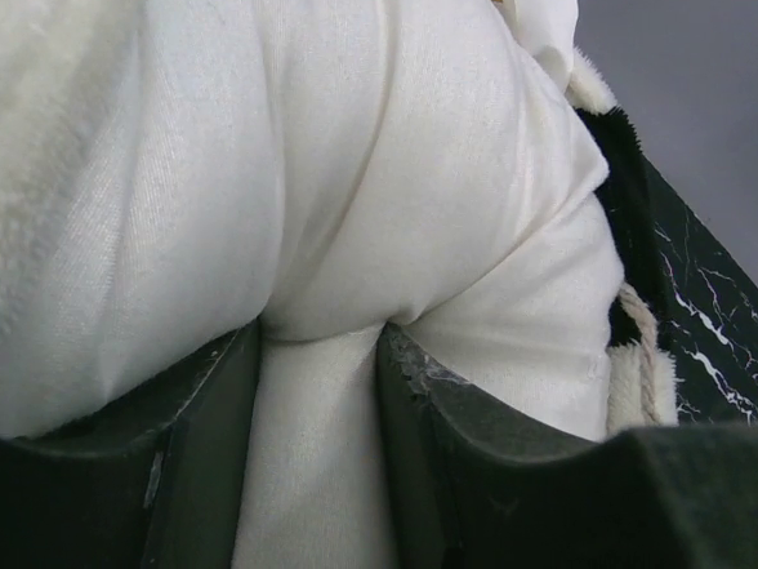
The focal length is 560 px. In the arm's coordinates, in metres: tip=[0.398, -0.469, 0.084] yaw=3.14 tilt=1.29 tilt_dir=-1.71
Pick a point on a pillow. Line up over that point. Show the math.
Pillow: at (362, 143)
Spot straight below the gripper: (309, 331)
Gap right in the picture ~ -0.012 m (measured parallel to the ground, though from here the point appears right of the landing spot)
Gap up in the picture ~ 0.024 m
Picture right, in the arm's axes = (cos(yaw), sin(yaw)) = (cos(3.14), sin(3.14)) = (-1.000, 0.002)
Picture up, in the arm's axes = (-sin(yaw), cos(yaw)) = (-0.002, -1.000)
Move = gap right * picture right + gap up * picture up = -0.012 * (-1.000, 0.002) + 0.024 * (-0.002, -1.000) = (0.012, -0.024) m
Goal = tip + move = (0.398, -0.469) + (0.012, -0.024) = (0.410, -0.493) m
Distance to move = sqrt(0.012**2 + (-0.024)**2) = 0.027 m
Lined up already (within 0.02 m)? 0.027 >= 0.02, so no
